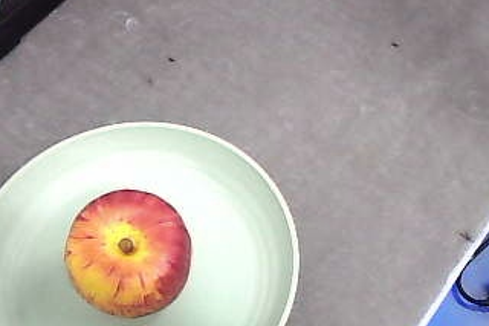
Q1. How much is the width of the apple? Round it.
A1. 7 centimeters

